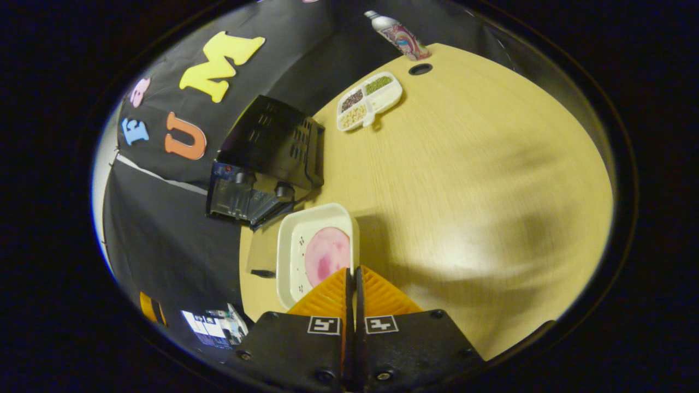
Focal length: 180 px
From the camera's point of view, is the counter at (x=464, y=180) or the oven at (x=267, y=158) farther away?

oven

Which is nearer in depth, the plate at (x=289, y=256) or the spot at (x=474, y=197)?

spot at (x=474, y=197)

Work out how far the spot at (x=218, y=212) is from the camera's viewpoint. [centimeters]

39.9

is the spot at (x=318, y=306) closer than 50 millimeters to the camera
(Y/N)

N

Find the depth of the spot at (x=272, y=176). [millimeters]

246

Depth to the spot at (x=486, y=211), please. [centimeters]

12.1

